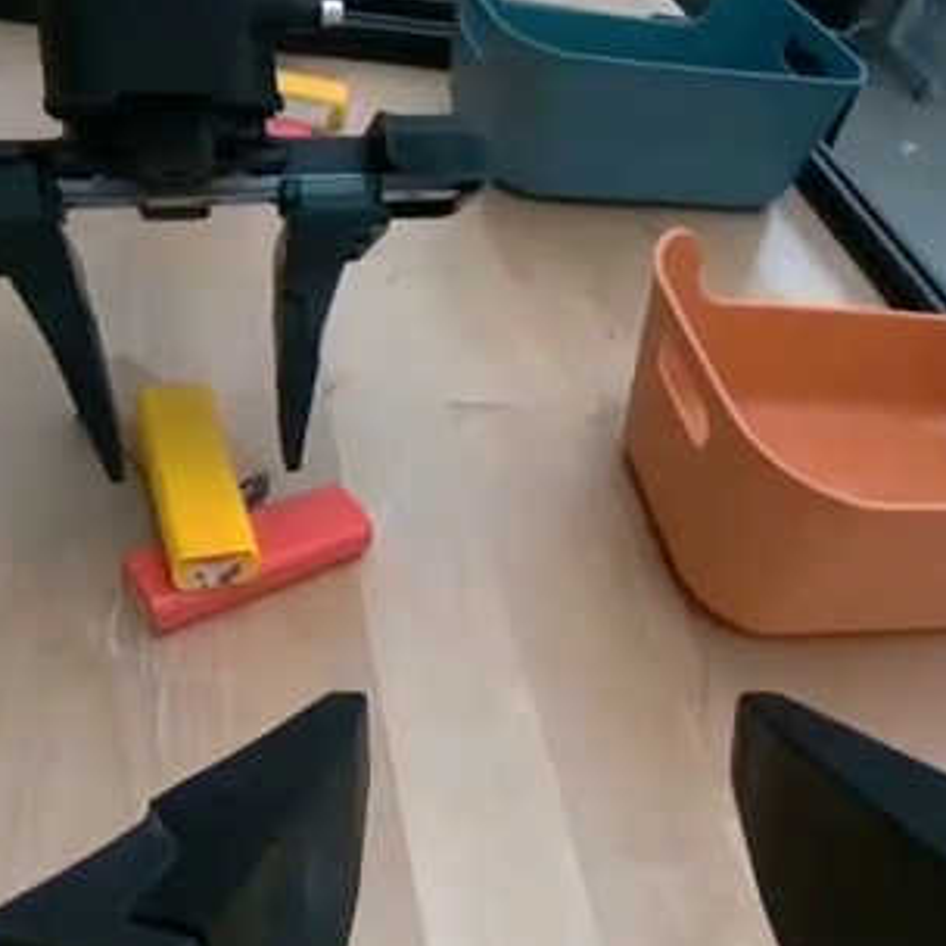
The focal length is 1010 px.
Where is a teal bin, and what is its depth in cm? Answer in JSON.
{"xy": [630, 110], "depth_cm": 47.9}
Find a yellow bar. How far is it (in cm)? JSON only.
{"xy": [188, 458], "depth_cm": 30.5}
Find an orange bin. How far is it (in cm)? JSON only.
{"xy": [913, 471], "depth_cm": 41.7}
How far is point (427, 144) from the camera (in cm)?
28.3
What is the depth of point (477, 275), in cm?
45.9
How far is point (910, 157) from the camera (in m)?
2.871
